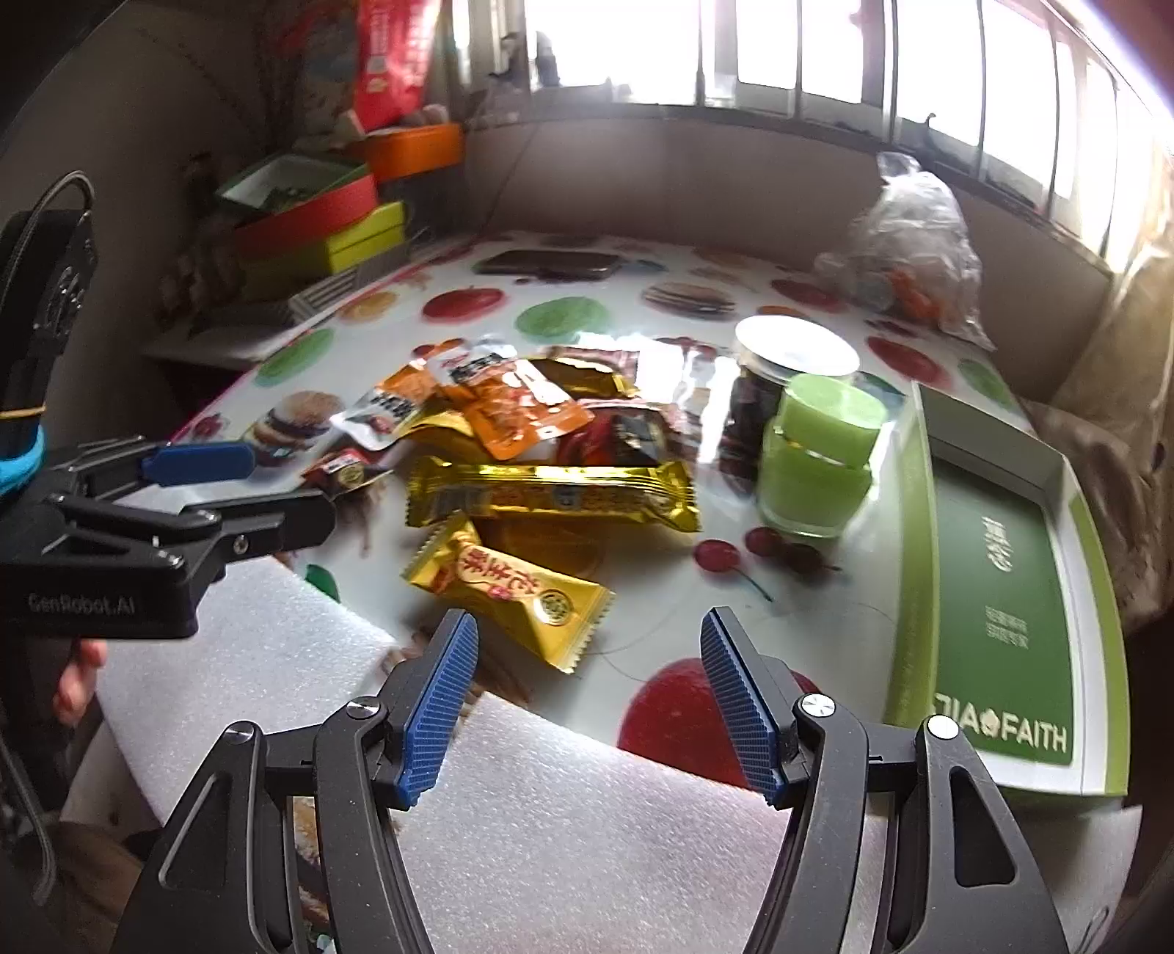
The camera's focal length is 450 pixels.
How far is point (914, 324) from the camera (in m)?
0.40
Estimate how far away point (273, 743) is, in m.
0.06
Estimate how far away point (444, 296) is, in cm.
43.2
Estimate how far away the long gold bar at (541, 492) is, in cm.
21.6
